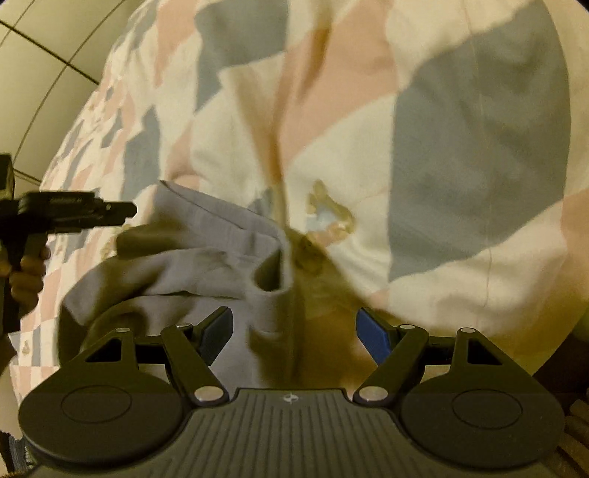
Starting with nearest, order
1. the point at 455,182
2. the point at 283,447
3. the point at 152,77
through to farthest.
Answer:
the point at 283,447 → the point at 455,182 → the point at 152,77

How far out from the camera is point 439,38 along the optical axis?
12.5 cm

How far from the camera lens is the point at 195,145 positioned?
280 mm

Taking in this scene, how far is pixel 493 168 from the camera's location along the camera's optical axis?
0.430 feet

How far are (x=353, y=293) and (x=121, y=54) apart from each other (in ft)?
3.080

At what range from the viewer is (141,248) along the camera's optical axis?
0.773 feet

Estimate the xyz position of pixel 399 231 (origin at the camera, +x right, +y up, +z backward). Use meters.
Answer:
(0.065, 0.005, -0.164)

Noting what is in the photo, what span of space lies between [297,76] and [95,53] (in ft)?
6.882

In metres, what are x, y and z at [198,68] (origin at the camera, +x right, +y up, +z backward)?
(-0.112, 0.201, -0.268)

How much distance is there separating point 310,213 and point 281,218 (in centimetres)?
2.9

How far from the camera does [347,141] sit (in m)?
0.183

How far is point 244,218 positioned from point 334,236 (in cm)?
6.9

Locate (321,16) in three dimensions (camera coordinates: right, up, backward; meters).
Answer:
(0.026, 0.218, -0.206)

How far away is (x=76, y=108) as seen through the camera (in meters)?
1.405

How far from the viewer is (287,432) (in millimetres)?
44

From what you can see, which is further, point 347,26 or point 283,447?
point 347,26

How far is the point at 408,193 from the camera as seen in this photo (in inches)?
6.25

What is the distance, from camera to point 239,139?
24.6 cm

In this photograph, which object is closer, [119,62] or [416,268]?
[416,268]

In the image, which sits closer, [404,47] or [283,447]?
[283,447]

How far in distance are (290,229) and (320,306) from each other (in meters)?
0.063

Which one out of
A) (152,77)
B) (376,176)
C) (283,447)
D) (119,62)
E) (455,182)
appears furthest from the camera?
(119,62)

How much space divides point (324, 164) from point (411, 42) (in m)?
0.111
